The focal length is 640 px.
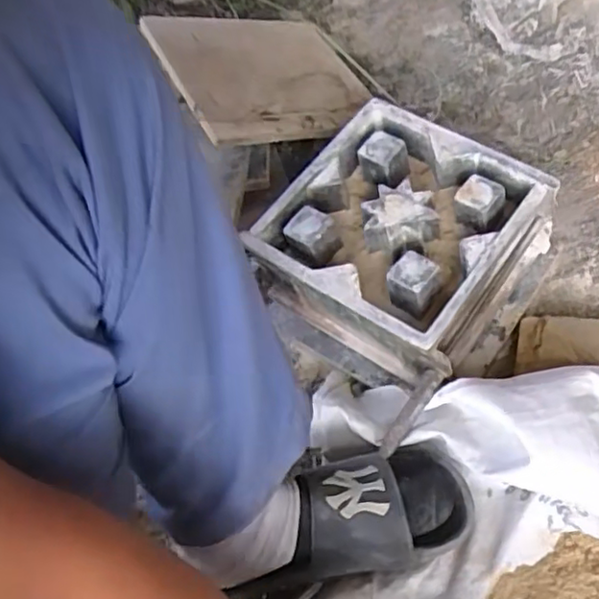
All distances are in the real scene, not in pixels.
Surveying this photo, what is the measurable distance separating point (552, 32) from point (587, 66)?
0.246 feet

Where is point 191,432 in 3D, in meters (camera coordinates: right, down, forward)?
(-0.071, 0.094, 0.463)

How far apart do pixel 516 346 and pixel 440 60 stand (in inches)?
18.46

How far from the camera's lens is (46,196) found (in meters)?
0.32

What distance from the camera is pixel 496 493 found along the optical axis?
58.3cm

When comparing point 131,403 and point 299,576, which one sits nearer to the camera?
point 131,403

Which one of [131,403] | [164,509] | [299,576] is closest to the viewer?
[131,403]

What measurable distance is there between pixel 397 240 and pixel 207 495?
0.30 meters

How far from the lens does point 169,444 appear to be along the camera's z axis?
46.2 cm

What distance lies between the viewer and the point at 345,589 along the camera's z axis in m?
0.56

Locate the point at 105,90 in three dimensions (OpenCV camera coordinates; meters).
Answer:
(-0.086, -0.096, 0.323)

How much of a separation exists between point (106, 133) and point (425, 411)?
397 millimetres

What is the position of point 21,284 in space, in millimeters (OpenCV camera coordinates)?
(-126, -6, 331)

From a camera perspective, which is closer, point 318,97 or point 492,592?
point 492,592

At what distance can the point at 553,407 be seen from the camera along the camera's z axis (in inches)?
21.14

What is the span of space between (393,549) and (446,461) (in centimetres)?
9.6

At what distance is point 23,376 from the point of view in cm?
34.1

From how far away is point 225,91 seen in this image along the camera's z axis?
0.80m

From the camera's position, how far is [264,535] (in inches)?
20.74

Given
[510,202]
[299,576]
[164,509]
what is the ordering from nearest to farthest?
[164,509] < [299,576] < [510,202]

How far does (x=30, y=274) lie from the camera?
1.089ft

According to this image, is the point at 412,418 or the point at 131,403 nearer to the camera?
the point at 131,403

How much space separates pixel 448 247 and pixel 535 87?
0.36 m
